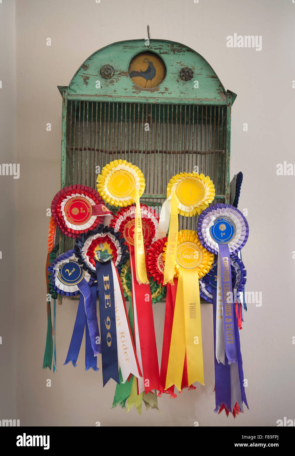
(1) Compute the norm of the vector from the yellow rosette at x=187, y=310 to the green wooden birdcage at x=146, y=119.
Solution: Approximately 46.4 cm
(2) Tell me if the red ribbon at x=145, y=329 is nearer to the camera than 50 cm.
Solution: No
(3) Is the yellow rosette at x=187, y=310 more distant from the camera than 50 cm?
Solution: Yes
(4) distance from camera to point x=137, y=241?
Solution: Approximately 98.6 cm
